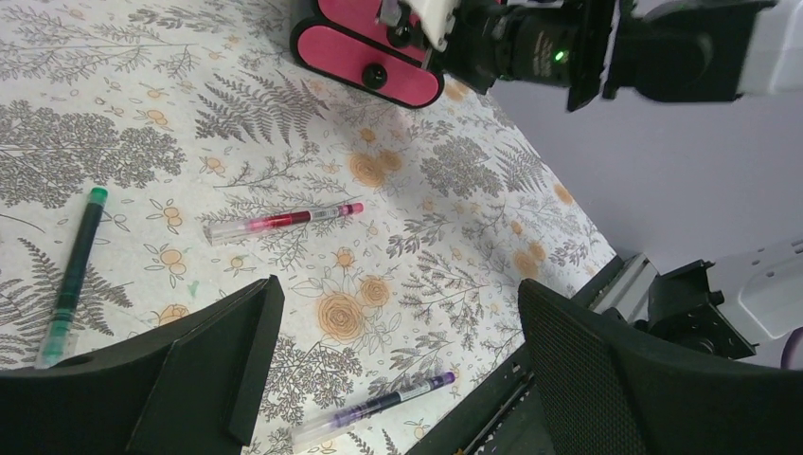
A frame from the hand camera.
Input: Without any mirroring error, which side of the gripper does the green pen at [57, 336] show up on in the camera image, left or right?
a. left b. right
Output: a.
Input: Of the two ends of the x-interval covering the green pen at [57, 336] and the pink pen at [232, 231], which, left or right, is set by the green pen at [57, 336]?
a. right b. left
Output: b.
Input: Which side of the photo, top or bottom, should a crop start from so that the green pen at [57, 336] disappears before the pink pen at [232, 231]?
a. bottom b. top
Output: a.
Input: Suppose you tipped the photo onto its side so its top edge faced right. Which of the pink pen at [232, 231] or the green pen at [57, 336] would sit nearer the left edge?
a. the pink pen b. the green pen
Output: b.
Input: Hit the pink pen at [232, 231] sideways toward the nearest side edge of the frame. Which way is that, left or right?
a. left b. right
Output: a.
